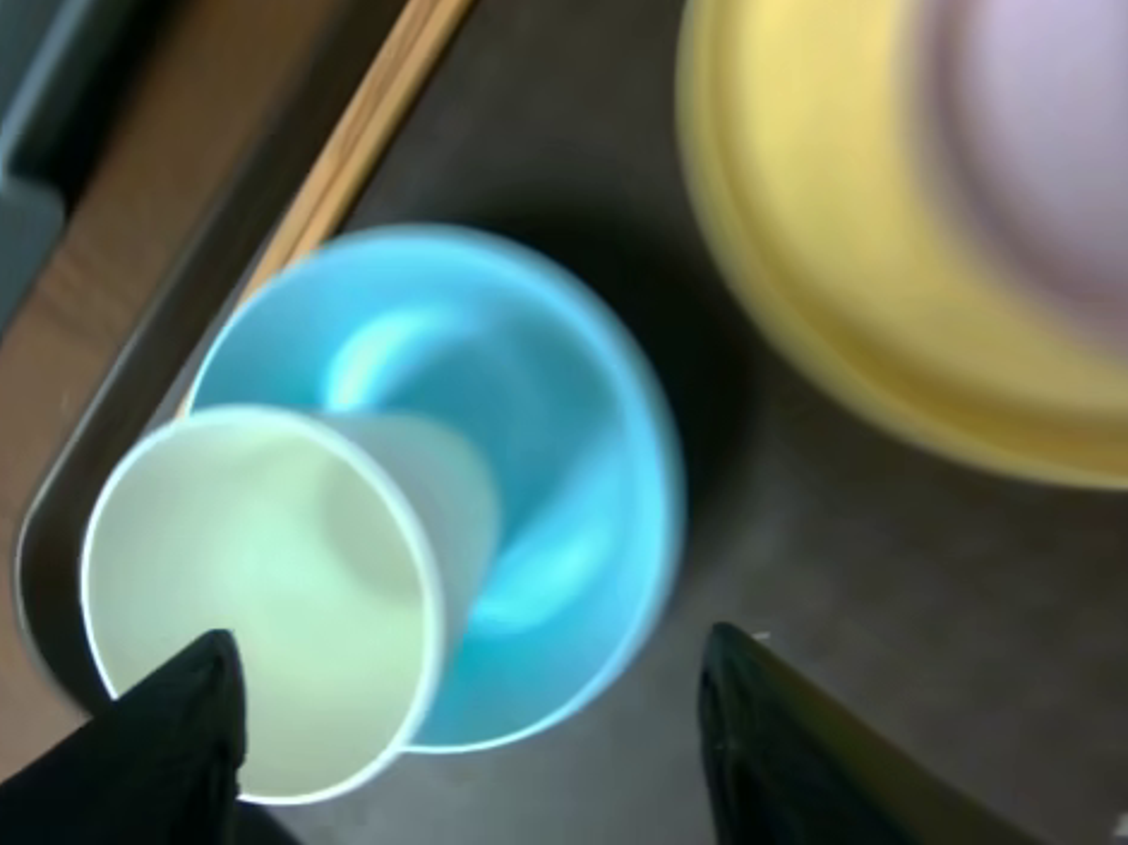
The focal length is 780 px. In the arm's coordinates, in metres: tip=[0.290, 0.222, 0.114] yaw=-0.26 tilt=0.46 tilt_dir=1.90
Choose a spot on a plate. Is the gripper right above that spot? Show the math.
Plate: pixel (423, 320)
Spot straight below the gripper: (575, 522)
Gap right in the image ≈ -0.038 m
Gap up in the image ≈ 0.053 m
Image right, in the arm's axes = (cos(yaw), sin(yaw)) = (cos(-0.26), sin(-0.26)) = (0.966, -0.257)
Image up, in the arm's axes = (-sin(yaw), cos(yaw)) = (0.257, 0.966)
Move = gap right * image right + gap up * image up = -0.038 * (0.966, -0.257) + 0.053 * (0.257, 0.966) = (-0.023, 0.061) m
Target = tip + move = (0.290, 0.222) + (-0.023, 0.061) = (0.267, 0.283) m
Distance to move = sqrt((-0.023)^2 + 0.061^2) = 0.065 m
Lined up (within 0.02 m)? 0.065 >= 0.02, so no
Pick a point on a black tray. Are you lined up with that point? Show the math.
Black tray: pixel (994, 606)
Spot straight below the gripper: (575, 522)
Gap right in the image ≈ 0.101 m
Gap up in the image ≈ -0.017 m
Image right, in the arm's axes = (cos(yaw), sin(yaw)) = (cos(-0.26), sin(-0.26)) = (0.966, -0.257)
Image up, in the arm's axes = (-sin(yaw), cos(yaw)) = (0.257, 0.966)
Move = gap right * image right + gap up * image up = 0.101 * (0.966, -0.257) + (-0.017) * (0.257, 0.966) = (0.093, -0.042) m
Target = tip + move = (0.290, 0.222) + (0.093, -0.042) = (0.383, 0.180) m
Distance to move = sqrt(0.093^2 + (-0.042)^2) = 0.102 m
Lined up (within 0.02 m)? 0.102 >= 0.02, so no
